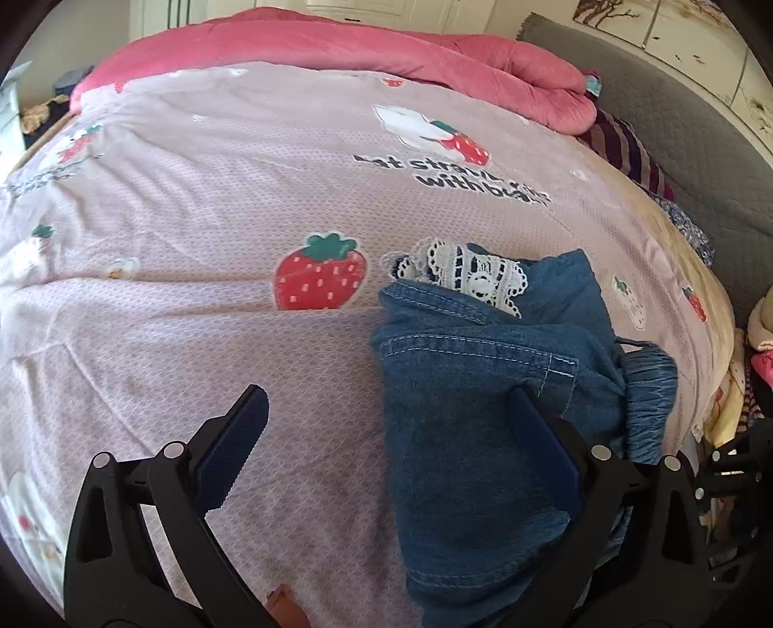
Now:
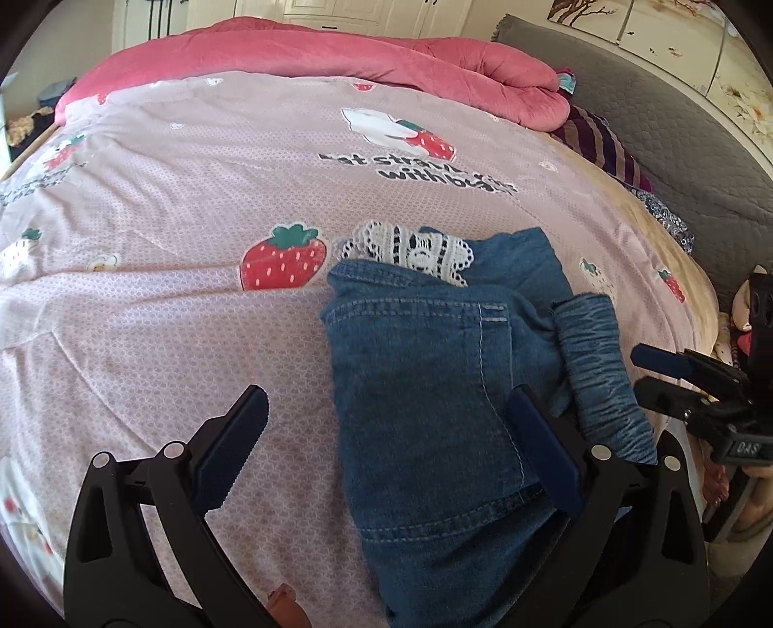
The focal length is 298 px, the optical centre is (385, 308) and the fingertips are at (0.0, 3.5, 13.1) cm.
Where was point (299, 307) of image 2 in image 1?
[340, 329]
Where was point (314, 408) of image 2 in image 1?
[357, 441]
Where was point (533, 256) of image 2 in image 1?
[576, 280]
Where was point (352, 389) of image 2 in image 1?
[409, 434]
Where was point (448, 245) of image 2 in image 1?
[505, 270]
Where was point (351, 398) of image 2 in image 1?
[407, 444]
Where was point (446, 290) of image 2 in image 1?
[518, 331]
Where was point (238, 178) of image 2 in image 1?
[268, 178]
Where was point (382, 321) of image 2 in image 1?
[444, 360]
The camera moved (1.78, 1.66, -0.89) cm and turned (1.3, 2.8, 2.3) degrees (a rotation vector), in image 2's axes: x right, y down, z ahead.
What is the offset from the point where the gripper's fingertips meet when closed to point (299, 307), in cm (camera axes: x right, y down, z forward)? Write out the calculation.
Same point in image 1: (340, 329)
Lens distortion: small
Without the rotation = (340, 329) rotated by (-1.3, -2.8, -2.3) degrees = (326, 338)
Parallax in y = 338 - 307 = 31 px
Pixels from centre = 338 - 308 = 30 px
Depth = (focal length * move down - pixels from centre * move ahead) / parallax = (298 * 1.66 - 30 * (-0.89)) / 31 = (494.68 - (-26.7)) / 31 = 521.38 / 31 = 16.8 cm
Right of the camera: about -5.0 cm
Down from the camera: about 0.0 cm
From the fingertips = (right, down, depth) - fingertips = (-5.0, 0.0, 16.8) - (0.0, 3.5, 13.1) = (-5.0, -3.5, 3.7) cm
Between the fingers? no
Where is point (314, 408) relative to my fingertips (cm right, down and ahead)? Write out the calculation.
Same point in image 1: (357, 441)
Lens distortion: too large to triangulate
Depth: about 13.4 cm
Right of the camera: about -3.4 cm
Down from the camera: about 4.8 cm
From the fingertips = (right, down, depth) - fingertips = (-3.4, 4.8, 13.4) - (0.0, 3.5, 13.1) = (-3.4, 1.3, 0.3) cm
Between the fingers? maybe
